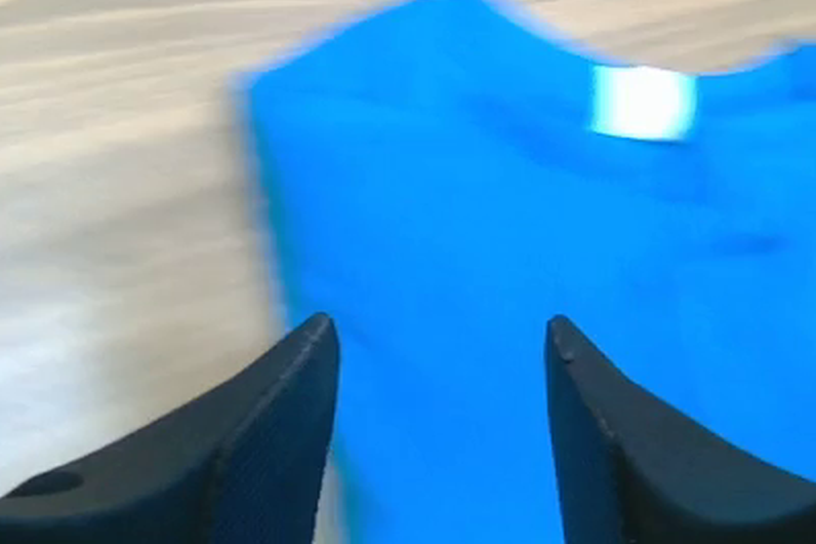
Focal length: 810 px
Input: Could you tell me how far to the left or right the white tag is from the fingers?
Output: Right: 6.6 centimeters.
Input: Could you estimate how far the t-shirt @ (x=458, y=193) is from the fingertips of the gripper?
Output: 10.9 centimeters.
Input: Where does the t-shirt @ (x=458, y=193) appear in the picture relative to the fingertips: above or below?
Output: Above.
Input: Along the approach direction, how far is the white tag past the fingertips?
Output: 13.5 centimeters.
